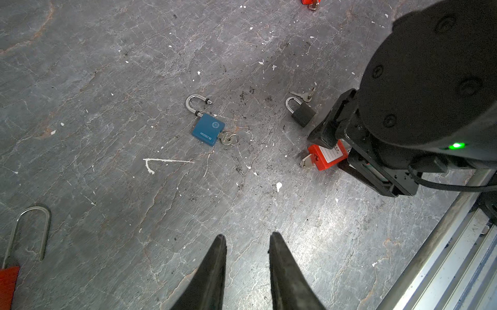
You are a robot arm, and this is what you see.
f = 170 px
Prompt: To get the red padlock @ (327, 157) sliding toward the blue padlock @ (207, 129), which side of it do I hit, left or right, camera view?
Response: right

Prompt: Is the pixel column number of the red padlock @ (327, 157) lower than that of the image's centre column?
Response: no

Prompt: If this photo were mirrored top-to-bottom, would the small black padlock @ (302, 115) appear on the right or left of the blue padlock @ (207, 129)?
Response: right

